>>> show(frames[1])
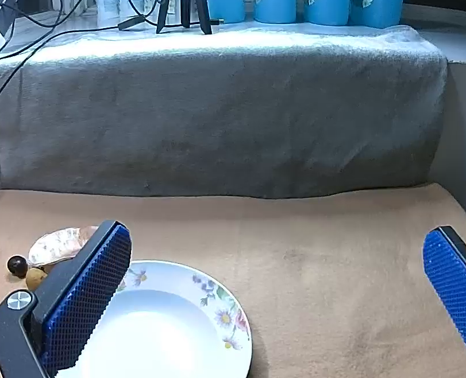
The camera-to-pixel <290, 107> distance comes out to 15 inches.
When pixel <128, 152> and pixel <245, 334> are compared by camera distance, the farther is pixel <128, 152>.
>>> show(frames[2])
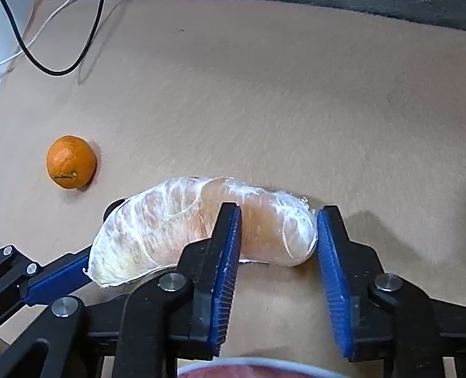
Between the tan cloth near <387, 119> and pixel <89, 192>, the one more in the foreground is the tan cloth near <387, 119>.
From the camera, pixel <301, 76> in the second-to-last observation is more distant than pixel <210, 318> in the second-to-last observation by 3 inches.
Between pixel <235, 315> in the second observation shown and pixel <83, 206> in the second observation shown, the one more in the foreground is pixel <235, 315> in the second observation shown.
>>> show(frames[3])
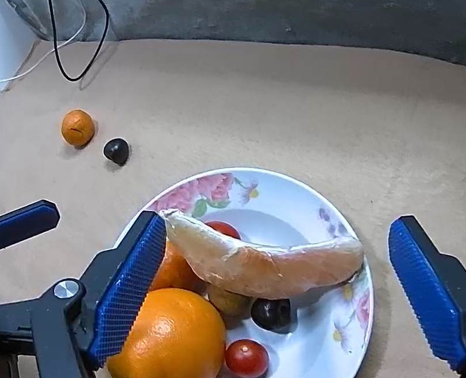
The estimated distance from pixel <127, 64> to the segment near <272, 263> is 12 inches.
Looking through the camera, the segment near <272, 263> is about 7 inches away.
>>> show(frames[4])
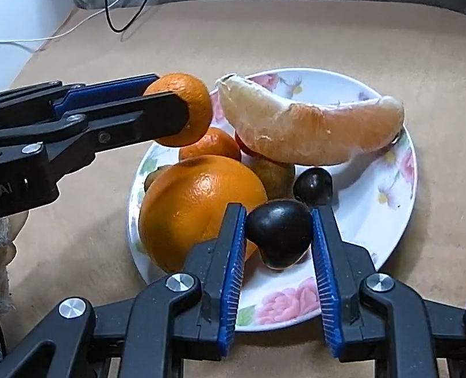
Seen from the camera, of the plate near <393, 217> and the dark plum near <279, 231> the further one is the plate.
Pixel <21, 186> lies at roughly 4 inches from the camera.
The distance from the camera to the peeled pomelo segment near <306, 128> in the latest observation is 7 inches.
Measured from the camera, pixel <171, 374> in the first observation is 10 inches away.
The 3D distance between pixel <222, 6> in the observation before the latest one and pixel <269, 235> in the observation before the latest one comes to 8 inches.
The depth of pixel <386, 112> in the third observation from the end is 5 inches.
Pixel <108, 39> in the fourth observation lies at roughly 17 inches from the camera.
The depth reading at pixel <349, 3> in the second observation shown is 6 inches.
